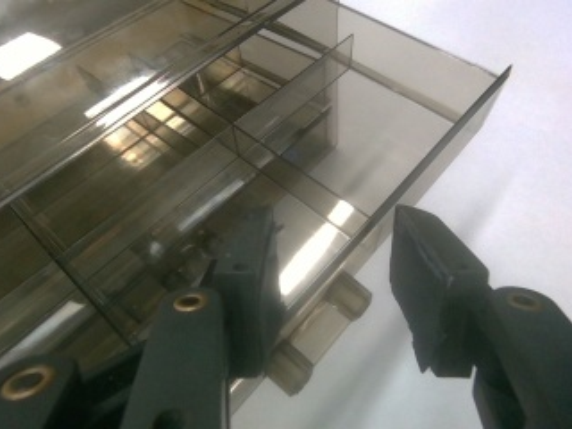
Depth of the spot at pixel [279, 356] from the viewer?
8.2 centimetres
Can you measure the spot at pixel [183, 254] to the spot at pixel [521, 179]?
19.5 centimetres
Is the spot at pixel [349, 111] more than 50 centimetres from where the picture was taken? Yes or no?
no
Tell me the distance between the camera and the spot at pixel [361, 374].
17.1 centimetres
